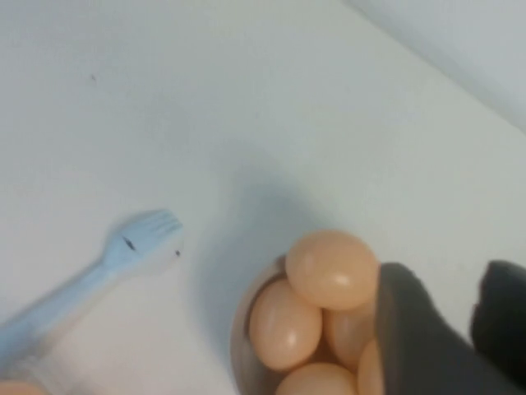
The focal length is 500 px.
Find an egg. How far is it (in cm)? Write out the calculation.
Location: (285, 324)
Edge pixels: (254, 303), (311, 353)
Apparent span = √((311 - 254)² + (353 - 303)²) = 76 px
Real span ≈ 4.3 cm
Distance = focal length × real span / apparent span = 500 × 4.3 / 76 = 28.3 cm
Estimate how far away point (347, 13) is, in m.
0.433
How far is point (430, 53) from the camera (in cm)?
41.8
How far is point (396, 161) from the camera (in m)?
0.382
